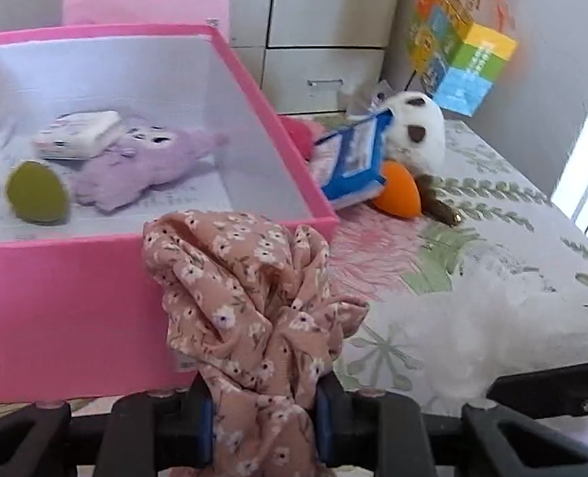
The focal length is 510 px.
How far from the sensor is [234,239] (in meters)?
0.144

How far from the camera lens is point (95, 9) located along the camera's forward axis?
2.628ft

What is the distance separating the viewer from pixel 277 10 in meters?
1.084

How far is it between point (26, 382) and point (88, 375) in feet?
0.108

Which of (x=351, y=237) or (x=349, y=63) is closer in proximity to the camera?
(x=351, y=237)

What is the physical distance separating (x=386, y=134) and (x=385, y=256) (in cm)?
12.5

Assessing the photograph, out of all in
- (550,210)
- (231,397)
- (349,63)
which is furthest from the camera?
(349,63)

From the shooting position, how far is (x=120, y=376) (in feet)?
0.775

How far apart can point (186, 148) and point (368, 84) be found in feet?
3.420

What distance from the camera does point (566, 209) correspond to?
863 mm

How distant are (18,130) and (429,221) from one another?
1.223 ft

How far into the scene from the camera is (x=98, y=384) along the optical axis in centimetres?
23.6

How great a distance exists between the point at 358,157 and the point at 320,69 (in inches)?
36.38

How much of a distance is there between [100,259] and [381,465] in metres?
0.143

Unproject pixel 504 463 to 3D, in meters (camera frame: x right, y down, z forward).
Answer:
(0.035, 0.037, 0.073)

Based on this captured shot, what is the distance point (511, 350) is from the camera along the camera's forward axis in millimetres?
181

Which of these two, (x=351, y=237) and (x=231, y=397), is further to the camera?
(x=351, y=237)

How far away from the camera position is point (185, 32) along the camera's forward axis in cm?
40.5

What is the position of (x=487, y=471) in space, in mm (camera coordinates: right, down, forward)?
(34, 39, 76)

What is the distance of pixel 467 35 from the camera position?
82.0 centimetres

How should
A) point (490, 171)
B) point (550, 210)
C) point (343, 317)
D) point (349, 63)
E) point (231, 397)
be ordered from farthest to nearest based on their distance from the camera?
1. point (349, 63)
2. point (490, 171)
3. point (550, 210)
4. point (343, 317)
5. point (231, 397)

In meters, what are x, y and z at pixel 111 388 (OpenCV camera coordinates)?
(-0.093, 0.077, 0.242)

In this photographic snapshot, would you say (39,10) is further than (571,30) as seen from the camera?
Yes
